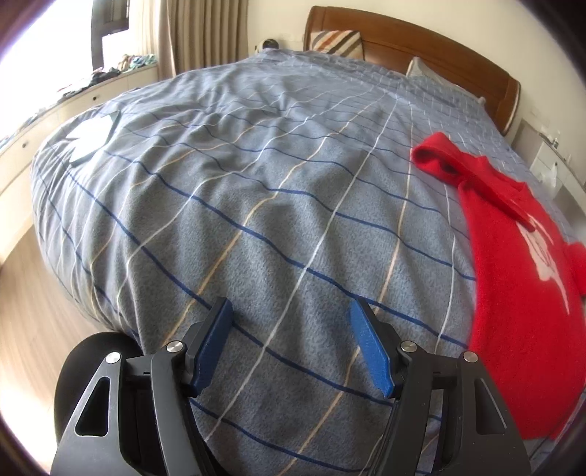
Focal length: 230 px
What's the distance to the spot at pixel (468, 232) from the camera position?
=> Approx. 16.2 cm.
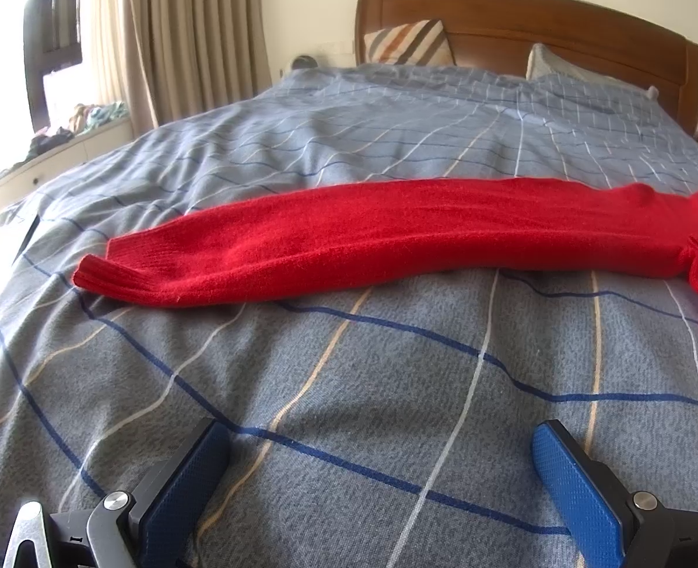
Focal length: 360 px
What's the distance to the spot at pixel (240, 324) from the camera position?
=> Approx. 13.4 cm.
